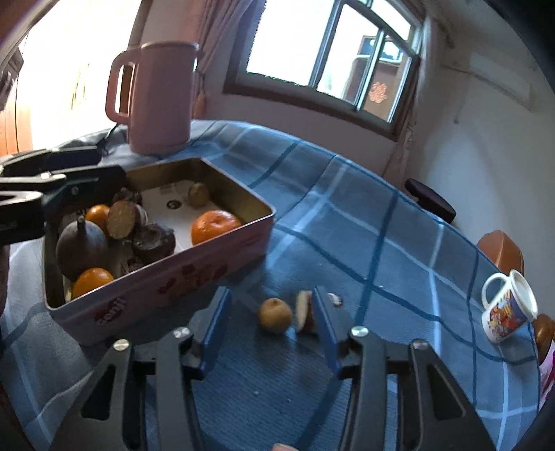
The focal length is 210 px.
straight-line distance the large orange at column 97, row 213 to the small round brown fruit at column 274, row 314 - 0.178 m
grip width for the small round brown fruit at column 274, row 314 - 0.024 m
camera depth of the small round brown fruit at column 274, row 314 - 0.139 m
